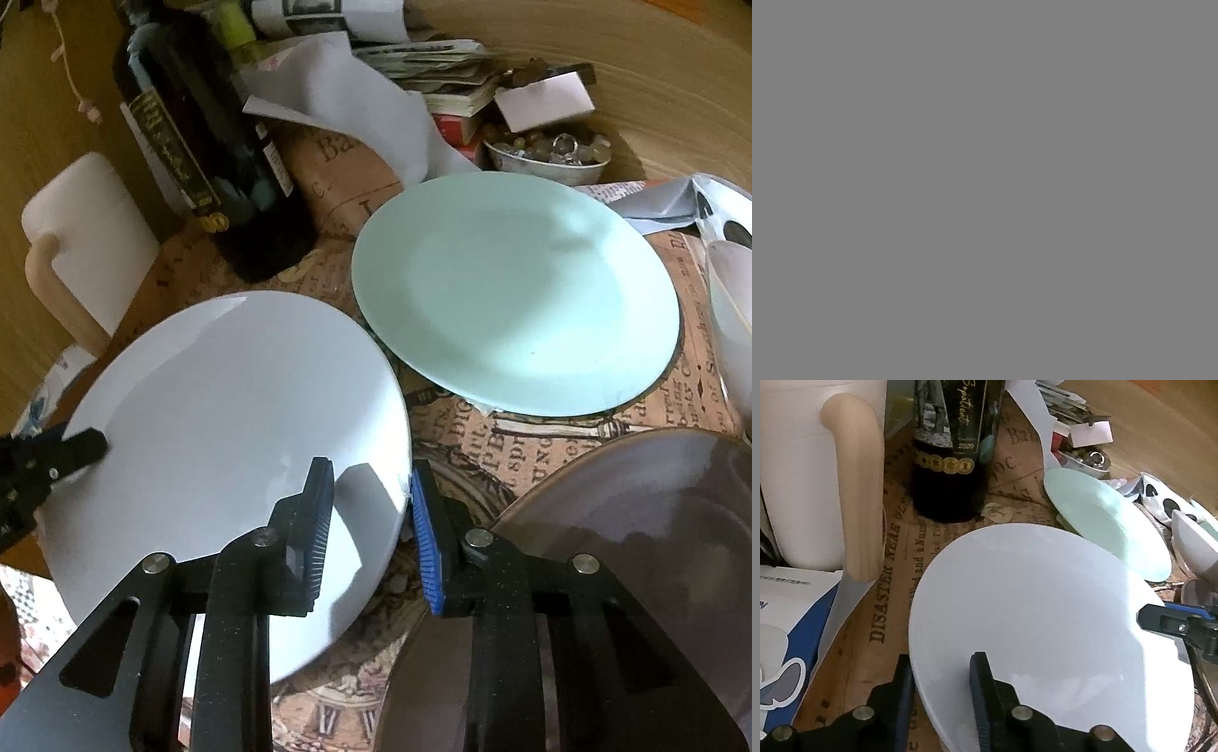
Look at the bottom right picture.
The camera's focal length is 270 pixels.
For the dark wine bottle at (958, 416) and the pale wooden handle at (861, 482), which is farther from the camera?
The dark wine bottle is farther.
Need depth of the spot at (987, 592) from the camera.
162 mm or so.
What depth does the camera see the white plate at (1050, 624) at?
Its depth is about 171 mm.
